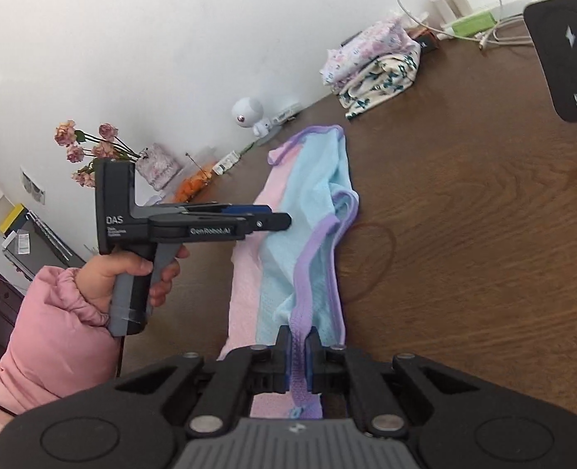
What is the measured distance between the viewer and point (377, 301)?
0.186 m

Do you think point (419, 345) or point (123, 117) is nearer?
point (419, 345)

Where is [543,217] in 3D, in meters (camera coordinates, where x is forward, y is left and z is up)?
(0.133, -0.145, 0.013)

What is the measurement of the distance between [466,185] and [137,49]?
1.028 meters

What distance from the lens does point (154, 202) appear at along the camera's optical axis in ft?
3.395

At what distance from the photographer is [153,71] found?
2.782 ft

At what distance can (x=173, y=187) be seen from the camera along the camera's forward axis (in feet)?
3.353

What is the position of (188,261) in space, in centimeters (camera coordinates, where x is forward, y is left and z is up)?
(53.0, 17.7, -4.6)

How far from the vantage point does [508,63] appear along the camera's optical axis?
268 mm

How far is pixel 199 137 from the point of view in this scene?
100.8cm

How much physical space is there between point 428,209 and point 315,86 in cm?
63.7

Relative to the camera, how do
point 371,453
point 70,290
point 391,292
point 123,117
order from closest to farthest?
point 371,453
point 391,292
point 70,290
point 123,117

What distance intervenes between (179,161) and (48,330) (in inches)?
38.31

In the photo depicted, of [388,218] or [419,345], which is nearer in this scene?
[419,345]

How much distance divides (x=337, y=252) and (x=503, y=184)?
14.1 cm

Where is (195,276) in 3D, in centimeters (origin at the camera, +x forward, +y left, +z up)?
(45.2, 14.1, -6.1)

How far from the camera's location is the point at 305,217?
0.297 metres

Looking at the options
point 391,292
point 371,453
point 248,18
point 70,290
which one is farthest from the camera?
point 248,18

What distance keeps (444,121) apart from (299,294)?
0.779 feet

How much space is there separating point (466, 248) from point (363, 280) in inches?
2.93

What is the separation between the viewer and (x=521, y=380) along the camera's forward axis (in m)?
0.093

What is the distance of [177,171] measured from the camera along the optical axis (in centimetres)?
110.3

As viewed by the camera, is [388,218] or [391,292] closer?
[391,292]
